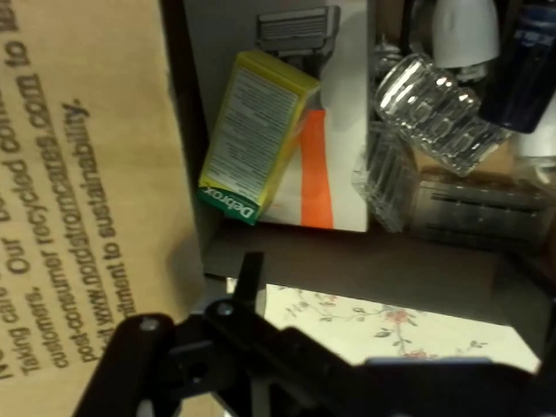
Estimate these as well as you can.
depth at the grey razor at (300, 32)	24.6 cm
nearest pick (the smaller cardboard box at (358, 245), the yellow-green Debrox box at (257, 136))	the yellow-green Debrox box
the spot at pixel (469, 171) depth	28.4 cm
